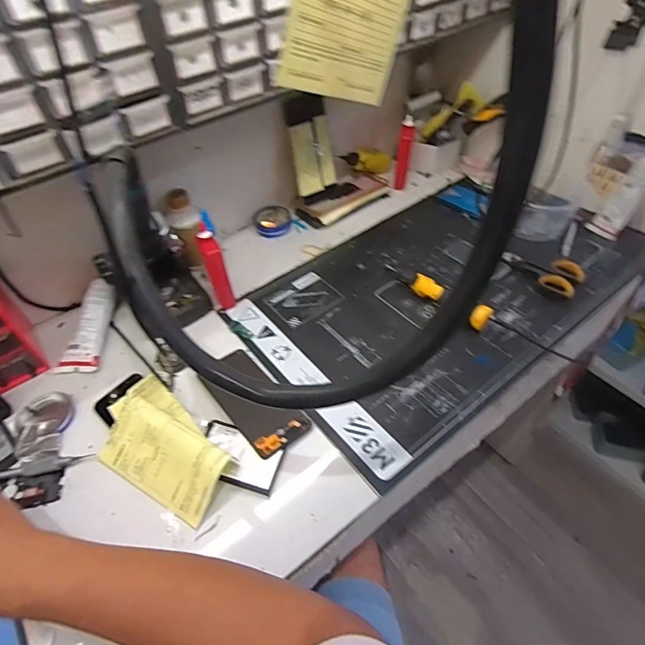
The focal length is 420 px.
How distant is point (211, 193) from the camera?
71.4cm

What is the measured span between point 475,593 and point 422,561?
137 mm

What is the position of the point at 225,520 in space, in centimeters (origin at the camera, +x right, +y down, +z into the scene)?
(-9.8, 19.7, 40.8)

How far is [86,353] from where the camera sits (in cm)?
52.9

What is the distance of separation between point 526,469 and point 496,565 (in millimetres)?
271

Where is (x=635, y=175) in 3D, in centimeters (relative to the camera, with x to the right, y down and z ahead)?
(45.1, -21.2, 64.4)

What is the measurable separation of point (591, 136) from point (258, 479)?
701 mm

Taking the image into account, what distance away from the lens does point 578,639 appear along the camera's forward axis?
37.73 inches

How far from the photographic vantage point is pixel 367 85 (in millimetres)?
338

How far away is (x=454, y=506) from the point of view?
114.0 cm

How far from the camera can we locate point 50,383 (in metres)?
0.515

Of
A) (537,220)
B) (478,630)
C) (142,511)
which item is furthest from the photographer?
(478,630)

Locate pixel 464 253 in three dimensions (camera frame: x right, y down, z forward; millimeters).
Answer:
(216, -104, 669)

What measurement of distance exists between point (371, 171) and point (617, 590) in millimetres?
1117

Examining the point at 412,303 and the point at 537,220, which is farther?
the point at 537,220

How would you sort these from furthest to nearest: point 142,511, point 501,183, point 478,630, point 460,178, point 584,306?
point 478,630 > point 460,178 > point 584,306 > point 142,511 > point 501,183

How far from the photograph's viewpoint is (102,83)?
1.246 feet

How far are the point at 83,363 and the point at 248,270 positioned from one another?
0.264 meters

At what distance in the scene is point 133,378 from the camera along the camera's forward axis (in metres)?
0.510

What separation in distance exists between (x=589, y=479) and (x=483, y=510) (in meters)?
0.292

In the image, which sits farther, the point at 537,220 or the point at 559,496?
the point at 559,496

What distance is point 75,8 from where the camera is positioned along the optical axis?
34.4cm

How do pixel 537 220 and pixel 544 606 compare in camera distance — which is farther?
pixel 544 606
